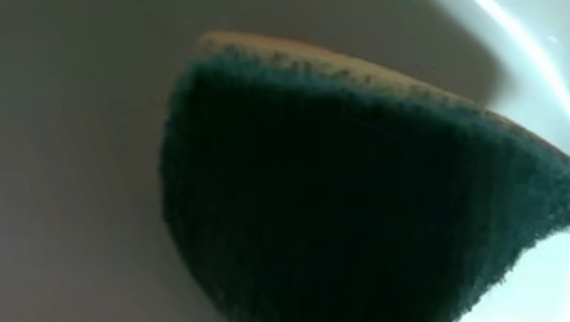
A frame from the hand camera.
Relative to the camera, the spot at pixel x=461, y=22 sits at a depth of 3.7 inches.
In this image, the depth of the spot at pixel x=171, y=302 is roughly 3.8 inches.
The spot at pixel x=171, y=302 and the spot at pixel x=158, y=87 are 1.5 inches apart.
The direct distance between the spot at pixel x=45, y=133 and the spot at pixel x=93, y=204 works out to 0.5 inches.
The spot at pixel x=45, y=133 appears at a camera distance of 3.5 inches.
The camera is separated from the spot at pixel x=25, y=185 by 3.6 inches.
